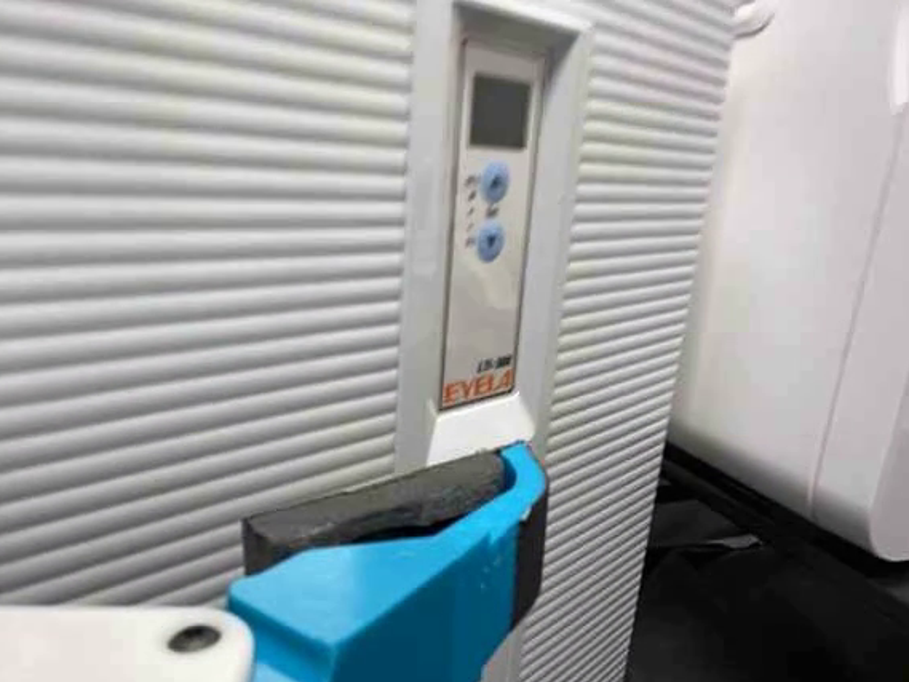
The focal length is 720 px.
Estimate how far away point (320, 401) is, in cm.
20.9
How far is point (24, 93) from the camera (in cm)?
14.4
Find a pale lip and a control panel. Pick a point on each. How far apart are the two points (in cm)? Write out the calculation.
Pale lip: pixel (481, 428), depth ~ 25.9 cm
Control panel: pixel (491, 238), depth ~ 24.0 cm
Difference across the image ~ 6.5 cm
Depth difference = 25.9 - 24.0 = 1.9 cm
Distance = sqrt(difference across the image**2 + depth difference**2) = sqrt(6.5**2 + 1.9**2) = 6.8 cm
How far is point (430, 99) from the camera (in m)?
0.207
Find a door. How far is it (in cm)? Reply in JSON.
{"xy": [192, 302], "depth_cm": 17.6}
